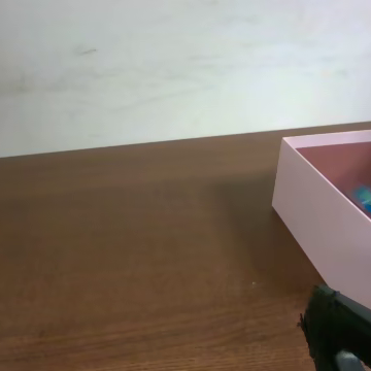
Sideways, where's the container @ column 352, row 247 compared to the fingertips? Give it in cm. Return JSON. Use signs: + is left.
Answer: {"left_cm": -16.6}
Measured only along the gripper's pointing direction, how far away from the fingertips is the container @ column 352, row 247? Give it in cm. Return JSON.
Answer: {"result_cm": 14.8}
